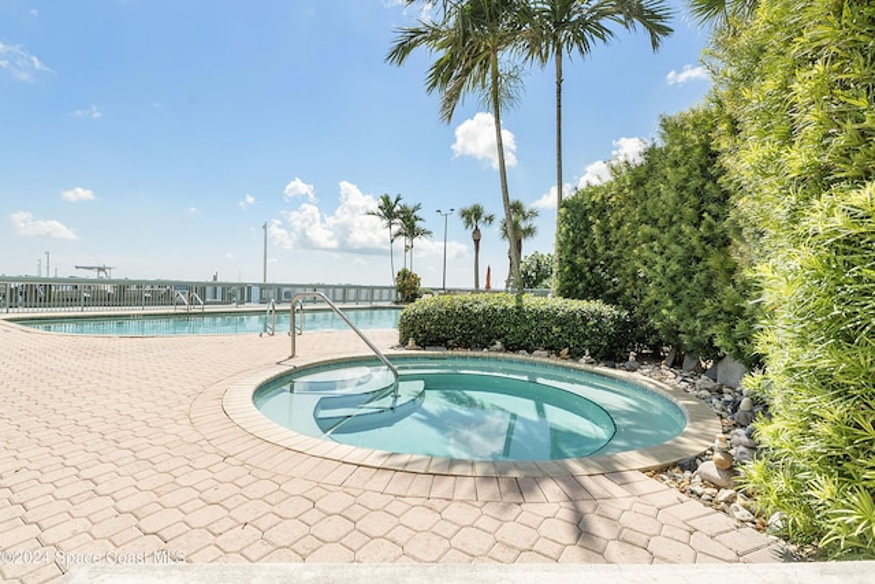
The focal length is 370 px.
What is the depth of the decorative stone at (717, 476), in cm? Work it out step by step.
Endpoints: (697, 466), (734, 484)
Physical size ≈ 27.0 cm
Apparent size = √((734 − 697)² + (484 − 466)²) = 41 px
Depth = focal length × physical size ÷ apparent size = 370 × 27.0 ÷ 41 = 243.7 cm
